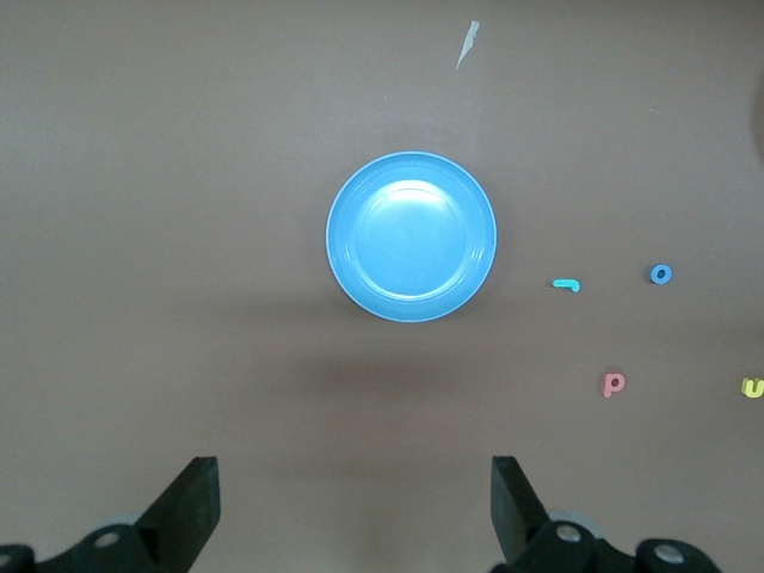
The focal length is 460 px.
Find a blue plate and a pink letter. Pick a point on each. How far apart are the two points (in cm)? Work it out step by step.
Blue plate: pixel (412, 223), depth ~ 54.7 cm
Pink letter: pixel (614, 384), depth ~ 59.4 cm
Difference across the image ~ 33.1 cm
Depth difference = 59.4 - 54.7 = 4.7 cm
Distance = sqrt(difference across the image**2 + depth difference**2) = sqrt(33.1**2 + 4.7**2) = 33.4 cm
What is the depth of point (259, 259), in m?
0.562
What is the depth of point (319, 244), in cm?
56.0
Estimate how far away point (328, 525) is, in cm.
62.5
